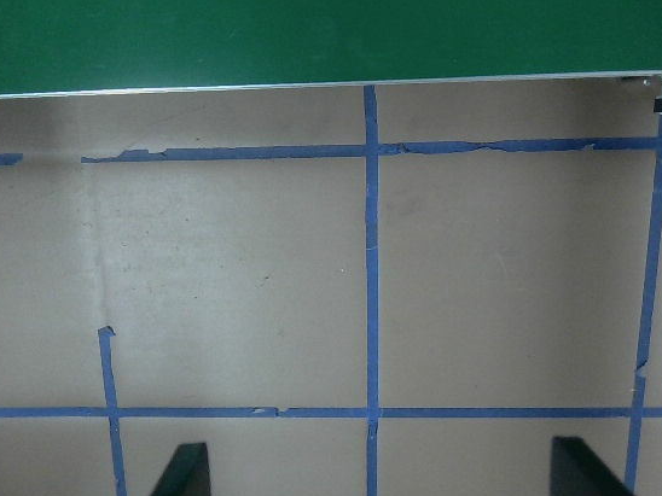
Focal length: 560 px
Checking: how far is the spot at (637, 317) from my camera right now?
The camera is separated from the spot at (637, 317) by 19.1 in.

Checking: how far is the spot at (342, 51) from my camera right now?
The camera is separated from the spot at (342, 51) by 14.9 in.

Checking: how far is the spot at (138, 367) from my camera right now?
The camera is separated from the spot at (138, 367) by 20.4 in.

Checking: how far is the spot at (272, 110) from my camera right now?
The camera is separated from the spot at (272, 110) by 18.3 in.

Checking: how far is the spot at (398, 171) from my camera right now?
The camera is separated from the spot at (398, 171) by 18.5 in.

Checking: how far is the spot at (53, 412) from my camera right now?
The camera is separated from the spot at (53, 412) by 21.0 in.

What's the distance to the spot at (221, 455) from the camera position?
The distance from the camera to the spot at (221, 455) is 21.0 in.

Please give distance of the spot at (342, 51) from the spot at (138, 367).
The actual distance between the spot at (342, 51) and the spot at (138, 367) is close to 13.3 in.

